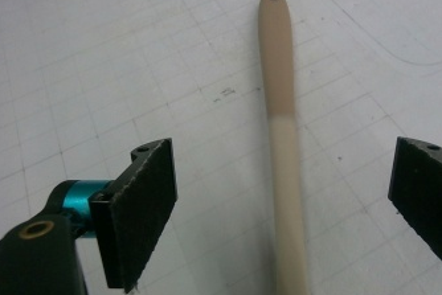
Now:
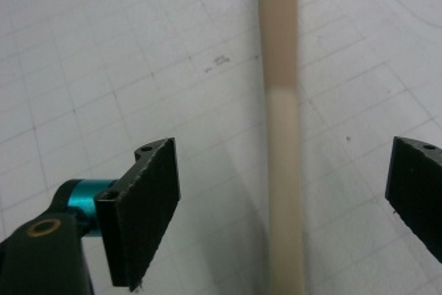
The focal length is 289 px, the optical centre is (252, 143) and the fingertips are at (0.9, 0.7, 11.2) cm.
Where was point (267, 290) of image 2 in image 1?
[274, 292]
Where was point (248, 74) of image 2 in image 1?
[251, 104]
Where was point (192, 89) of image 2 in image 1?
[203, 116]
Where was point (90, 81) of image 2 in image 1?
[112, 110]
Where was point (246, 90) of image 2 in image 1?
[251, 117]
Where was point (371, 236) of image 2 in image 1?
[362, 241]
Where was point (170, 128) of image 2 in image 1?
[184, 151]
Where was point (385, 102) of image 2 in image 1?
[370, 126]
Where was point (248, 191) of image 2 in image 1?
[255, 204]
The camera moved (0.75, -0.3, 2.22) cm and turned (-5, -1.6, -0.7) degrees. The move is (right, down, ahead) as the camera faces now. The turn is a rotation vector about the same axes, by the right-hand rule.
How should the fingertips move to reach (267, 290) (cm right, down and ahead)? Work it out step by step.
Same point in image 1: (274, 292)
Lens distortion: small
Without the rotation = (274, 292) rotated by (5, 1.6, 0.7) degrees = (280, 262)
Disparity in y = 262 − 290 = -28 px
Pixels from centre = 262 − 143 = 119 px
Depth = (focal length × move down − pixels from centre × move ahead) ÷ disparity = (289 × (-0.3) − 119 × 2.22) ÷ (-28) = (-86.7 − 264.18) ÷ (-28) = -350.88 ÷ (-28) = 12.5 cm
Right of the camera = (x − centre x) × depth ÷ focal length = (267 − 252) × 12.5 ÷ 289 = 0.6 cm
Down from the camera = (y − centre y) × depth ÷ focal length = (290 − 143) × 12.5 ÷ 289 = 6.4 cm
From the fingertips = (right, down, depth) − fingertips = (0.6, 6.4, 12.5) − (0.9, 0.7, 11.2) = (-0.3, 5.7, 1.3) cm
Between the fingers? no
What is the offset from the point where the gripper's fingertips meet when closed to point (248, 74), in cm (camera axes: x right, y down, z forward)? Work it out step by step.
Same point in image 1: (251, 104)
Lens distortion: small
Without the rotation = (251, 104) rotated by (5, 1.6, 0.7) degrees = (260, 78)
Disparity in x = 260 − 248 = 12 px
Pixels from centre = 260 − 252 = 8 px
Depth = (focal length × move right − pixels from centre × move ahead) ÷ disparity = (289 × 0.75 − 8 × 2.22) ÷ 12 = (216.75 − 17.76) ÷ 12 = 198.99 ÷ 12 = 16.6 cm
Right of the camera = (x − centre x) × depth ÷ focal length = (248 − 252) × 16.6 ÷ 289 = -0.2 cm
Down from the camera = (y − centre y) × depth ÷ focal length = (74 − 143) × 16.6 ÷ 289 = -4.0 cm
From the fingertips = (right, down, depth) − fingertips = (-0.2, -4.0, 16.6) − (0.9, 0.7, 11.2) = (-1.1, -4.7, 5.4) cm
Between the fingers? no
